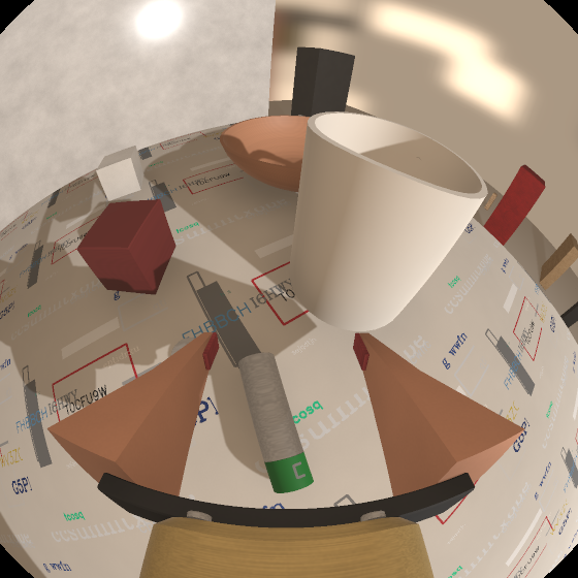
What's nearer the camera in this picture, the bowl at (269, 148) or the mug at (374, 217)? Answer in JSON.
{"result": "mug"}
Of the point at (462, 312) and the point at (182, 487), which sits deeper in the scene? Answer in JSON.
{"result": "point at (462, 312)"}
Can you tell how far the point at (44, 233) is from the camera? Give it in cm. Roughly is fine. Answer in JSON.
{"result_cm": 17}
